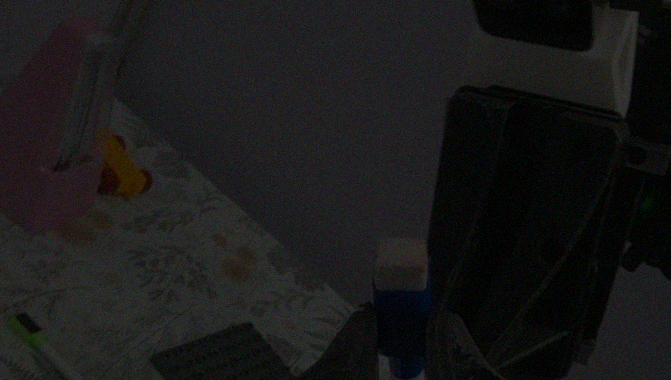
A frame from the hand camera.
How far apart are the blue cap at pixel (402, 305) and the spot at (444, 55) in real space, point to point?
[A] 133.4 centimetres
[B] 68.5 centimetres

[B] 68.5 centimetres

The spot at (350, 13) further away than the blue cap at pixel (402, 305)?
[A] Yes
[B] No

[A] Yes

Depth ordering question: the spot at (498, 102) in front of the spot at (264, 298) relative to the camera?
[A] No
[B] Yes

[B] Yes

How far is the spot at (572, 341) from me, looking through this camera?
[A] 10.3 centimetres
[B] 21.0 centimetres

[B] 21.0 centimetres

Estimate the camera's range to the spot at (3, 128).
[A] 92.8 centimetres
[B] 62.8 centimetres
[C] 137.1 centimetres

[B] 62.8 centimetres

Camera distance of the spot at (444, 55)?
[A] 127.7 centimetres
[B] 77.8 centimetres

[B] 77.8 centimetres

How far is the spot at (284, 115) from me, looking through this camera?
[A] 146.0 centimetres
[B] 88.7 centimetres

[B] 88.7 centimetres

